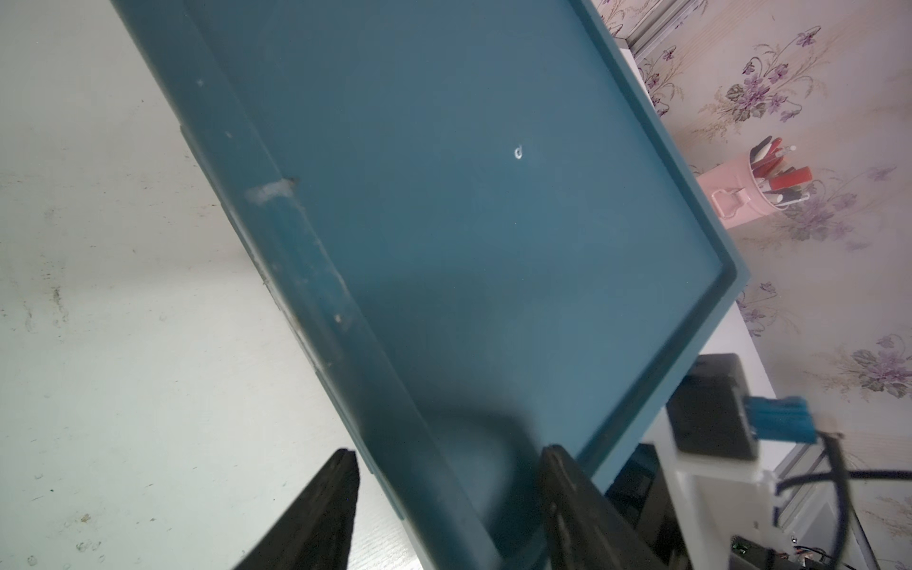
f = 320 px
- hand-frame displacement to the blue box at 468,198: Right: 0.006 m, up: 0.061 m and forward: 0.051 m.
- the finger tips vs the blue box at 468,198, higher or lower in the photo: Lower.
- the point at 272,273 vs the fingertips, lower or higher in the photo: Higher.
